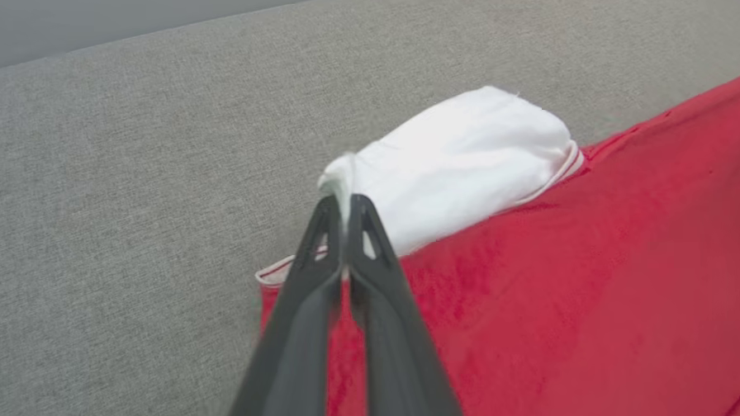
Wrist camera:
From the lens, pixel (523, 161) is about one hundred fifty-nine millimetres away.
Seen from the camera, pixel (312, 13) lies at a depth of three hundred thirty-one millimetres.
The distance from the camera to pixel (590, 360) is two hundred forty-two millimetres.
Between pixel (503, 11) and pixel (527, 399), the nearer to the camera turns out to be pixel (527, 399).
